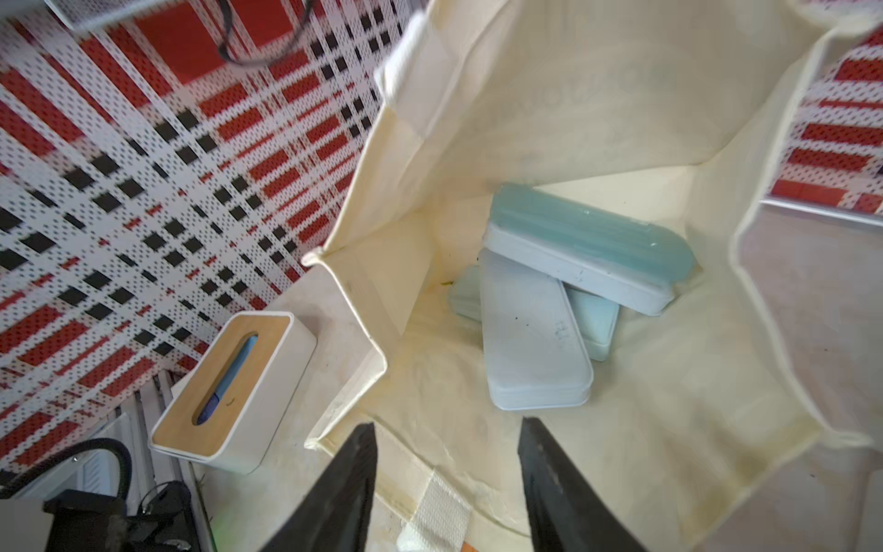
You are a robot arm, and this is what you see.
Q: If someone blew on the wood-topped tissue box at [230, 386] from the side facing away from the middle of the photo, which way would it drift in the image, right or left? Return JSON.
A: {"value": "right"}
Q: Which direction, left or right, would you tug the wood-topped tissue box at [230, 386] to get it nearer the middle of the image? Return JSON.
A: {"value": "right"}
